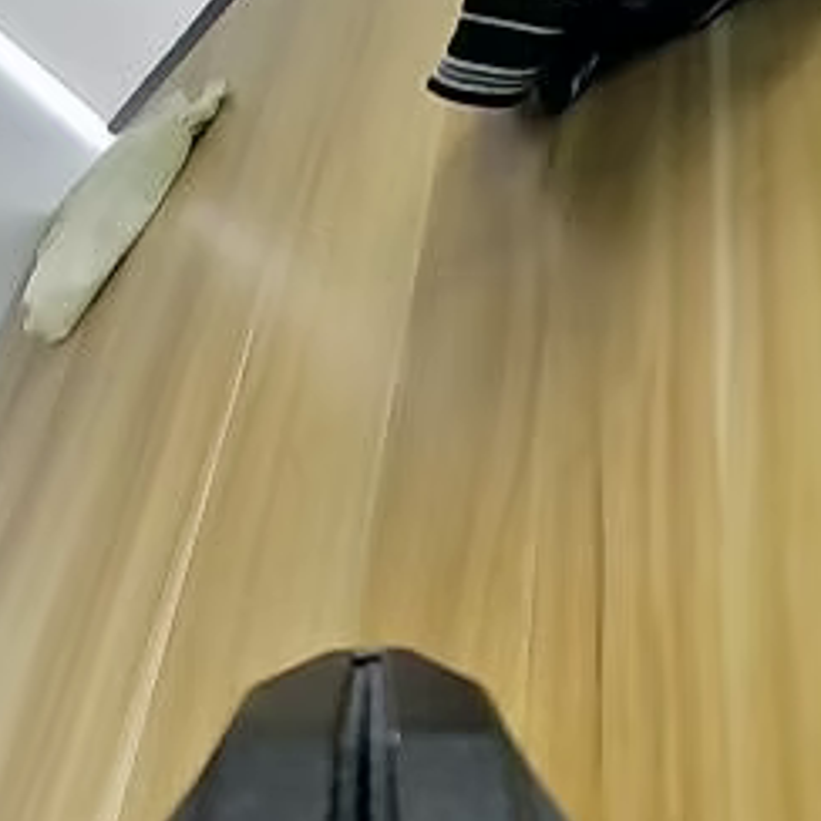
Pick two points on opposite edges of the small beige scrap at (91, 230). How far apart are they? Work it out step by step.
True size: about 23.1 cm
Endpoints: (24, 324), (187, 97)
Apparent size = sqrt((187 - 24)^2 + (324 - 97)^2) = 279 px
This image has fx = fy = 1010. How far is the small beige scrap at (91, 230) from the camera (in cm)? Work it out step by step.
Distance = focal length * true size / apparent size = 1010 * 23.1 / 279 = 83.6 cm
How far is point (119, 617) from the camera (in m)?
0.45
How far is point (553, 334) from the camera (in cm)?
31.4
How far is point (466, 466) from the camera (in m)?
0.32
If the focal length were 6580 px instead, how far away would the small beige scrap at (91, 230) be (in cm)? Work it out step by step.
Distance = focal length * true size / apparent size = 6580 * 23.1 / 279 = 544.8 cm
